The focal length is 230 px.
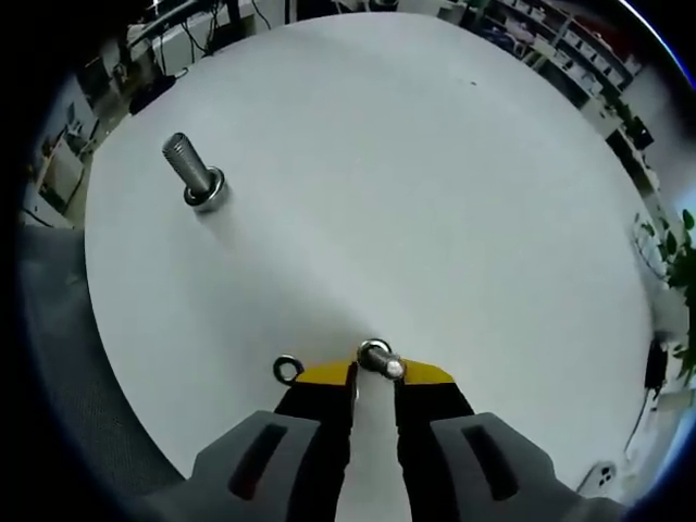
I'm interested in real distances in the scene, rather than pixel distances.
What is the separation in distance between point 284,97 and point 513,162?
0.871ft

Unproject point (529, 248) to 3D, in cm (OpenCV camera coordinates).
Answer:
(14.9, -1.1, 16.9)

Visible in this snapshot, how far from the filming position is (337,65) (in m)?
0.227

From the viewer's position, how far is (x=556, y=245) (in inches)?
6.97

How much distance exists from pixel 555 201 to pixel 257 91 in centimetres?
37.8

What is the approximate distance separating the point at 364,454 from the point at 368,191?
18.4 cm

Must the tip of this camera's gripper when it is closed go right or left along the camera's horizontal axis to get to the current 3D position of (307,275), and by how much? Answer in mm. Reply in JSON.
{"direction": "left", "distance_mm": 47}

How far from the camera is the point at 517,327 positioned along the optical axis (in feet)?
0.480

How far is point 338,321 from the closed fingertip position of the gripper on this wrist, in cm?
3.3

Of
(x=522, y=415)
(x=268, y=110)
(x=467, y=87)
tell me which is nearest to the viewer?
(x=522, y=415)

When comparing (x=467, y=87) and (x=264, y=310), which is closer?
(x=264, y=310)

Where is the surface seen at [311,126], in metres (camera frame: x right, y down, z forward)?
(-0.048, -0.122, 0.181)

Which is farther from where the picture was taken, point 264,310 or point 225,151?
point 225,151

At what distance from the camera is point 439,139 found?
0.194 metres

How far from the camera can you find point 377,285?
0.475 ft

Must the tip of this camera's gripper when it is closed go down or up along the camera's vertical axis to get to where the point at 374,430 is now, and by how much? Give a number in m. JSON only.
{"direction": "down", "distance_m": 0.052}

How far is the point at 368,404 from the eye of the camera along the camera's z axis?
0.122 metres

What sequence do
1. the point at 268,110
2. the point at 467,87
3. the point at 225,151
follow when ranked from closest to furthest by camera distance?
1. the point at 225,151
2. the point at 268,110
3. the point at 467,87

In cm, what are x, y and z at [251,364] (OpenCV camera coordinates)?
(-7.0, 6.5, 12.0)

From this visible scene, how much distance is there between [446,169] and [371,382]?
17.8 cm

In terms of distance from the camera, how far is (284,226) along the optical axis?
0.150 metres

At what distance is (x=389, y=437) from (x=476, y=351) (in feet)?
0.273

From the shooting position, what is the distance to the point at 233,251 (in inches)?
5.51

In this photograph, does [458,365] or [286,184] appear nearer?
[458,365]

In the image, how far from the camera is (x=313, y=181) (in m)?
0.163

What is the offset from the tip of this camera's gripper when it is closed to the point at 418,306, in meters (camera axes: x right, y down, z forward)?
(0.023, -0.026, 0.016)

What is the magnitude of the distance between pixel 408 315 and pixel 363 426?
0.078 metres
